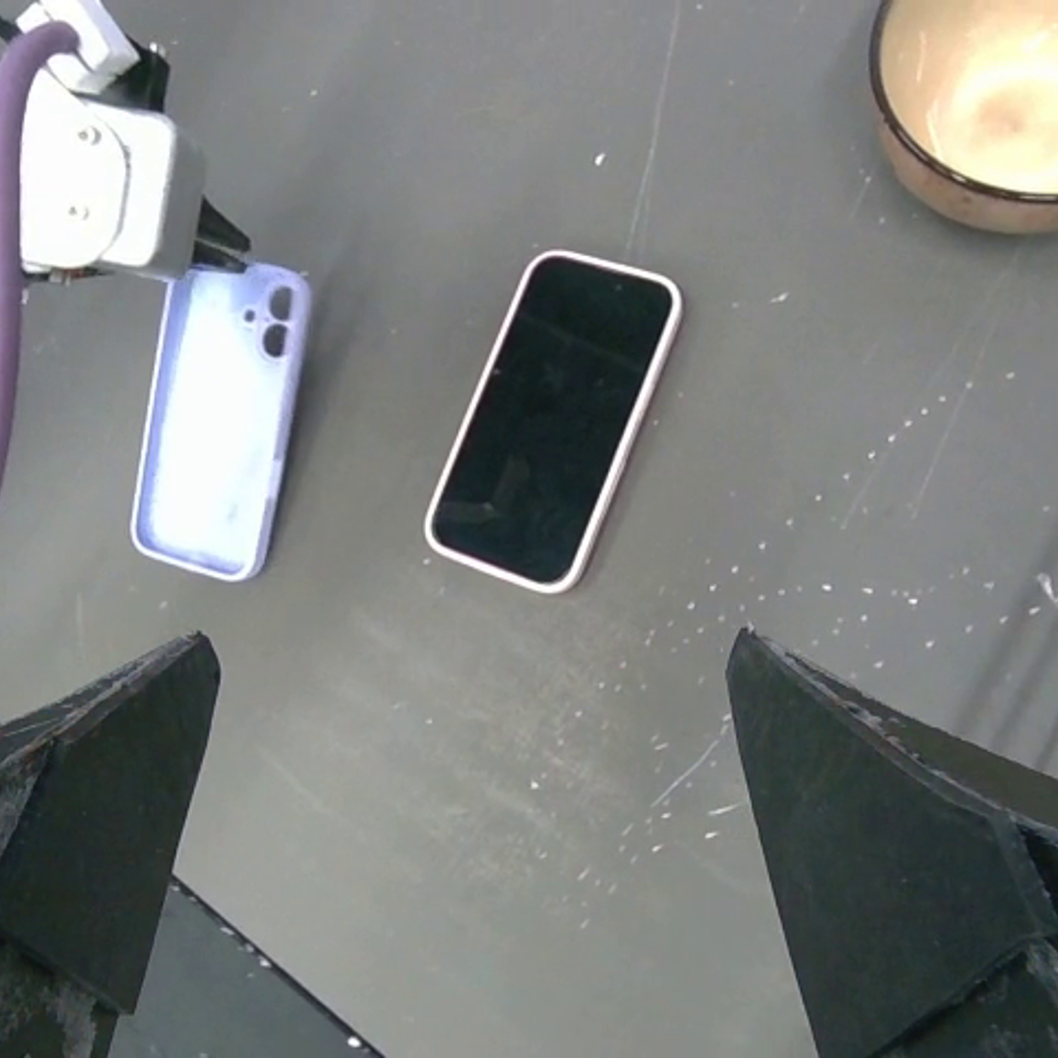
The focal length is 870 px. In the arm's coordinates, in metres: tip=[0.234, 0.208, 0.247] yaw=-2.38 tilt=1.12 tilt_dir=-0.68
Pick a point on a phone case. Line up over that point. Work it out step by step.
Phone case: at (232, 329)
Spot straight below the gripper: (618, 705)
Offset right in the picture ≈ -0.178 m
Offset up in the picture ≈ 0.178 m
Picture right, in the arm's axes = (cos(yaw), sin(yaw)) = (cos(-2.38), sin(-2.38)) = (-0.724, -0.690)
Picture up, in the arm's axes = (-sin(yaw), cos(yaw)) = (0.690, -0.724)
Move = offset right · picture right + offset up · picture up = -0.178 · (-0.724, -0.690) + 0.178 · (0.690, -0.724) = (0.252, -0.006) m
Target = tip + move = (0.234, 0.208) + (0.252, -0.006) = (0.486, 0.202) m
Distance to move = √(0.252² + (-0.006)²) = 0.252 m
Already lined up (within 0.02 m)? 0.252 ≥ 0.02, so no
